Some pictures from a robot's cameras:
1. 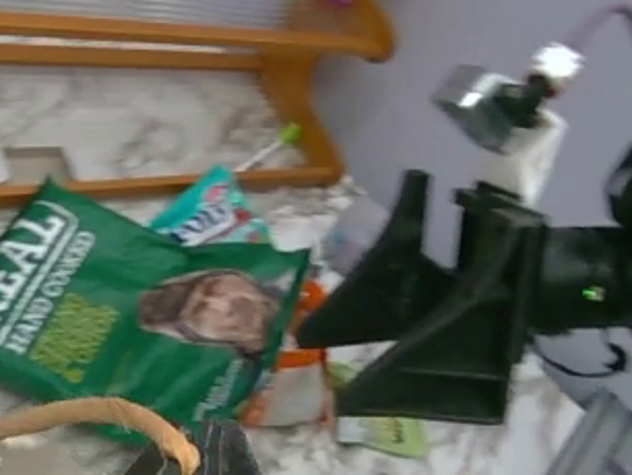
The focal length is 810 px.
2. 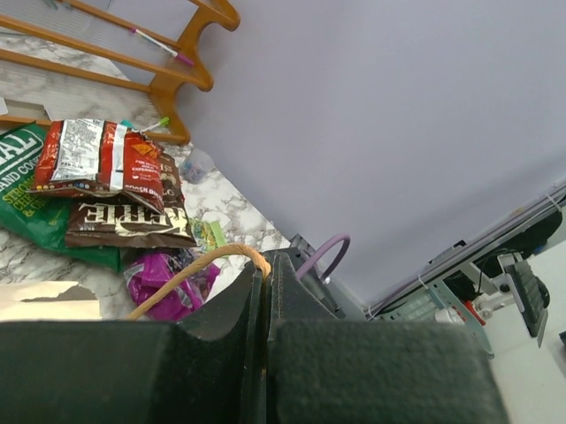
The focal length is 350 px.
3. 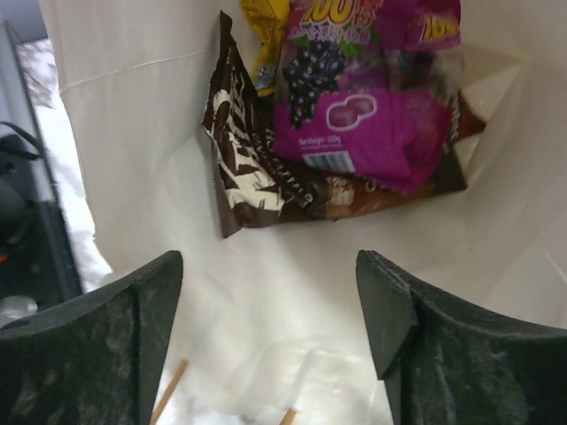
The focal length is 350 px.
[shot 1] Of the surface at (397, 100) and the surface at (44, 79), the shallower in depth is the surface at (44, 79).
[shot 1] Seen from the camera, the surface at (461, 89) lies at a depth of 416 mm.
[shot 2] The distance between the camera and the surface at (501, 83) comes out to 670 mm.
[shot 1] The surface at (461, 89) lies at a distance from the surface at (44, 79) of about 497 mm.
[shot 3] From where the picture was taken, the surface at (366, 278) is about 136 mm away.
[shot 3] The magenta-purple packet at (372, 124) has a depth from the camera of 258 mm.
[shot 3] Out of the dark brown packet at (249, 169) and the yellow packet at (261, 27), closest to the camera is the dark brown packet.
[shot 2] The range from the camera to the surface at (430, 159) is 765 mm.
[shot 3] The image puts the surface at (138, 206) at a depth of 201 mm.
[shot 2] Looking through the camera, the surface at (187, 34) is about 779 mm away.
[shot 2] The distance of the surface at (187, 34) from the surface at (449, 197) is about 700 mm.
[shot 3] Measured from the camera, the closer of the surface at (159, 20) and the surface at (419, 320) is the surface at (419, 320).
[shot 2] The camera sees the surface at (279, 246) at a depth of 867 mm.
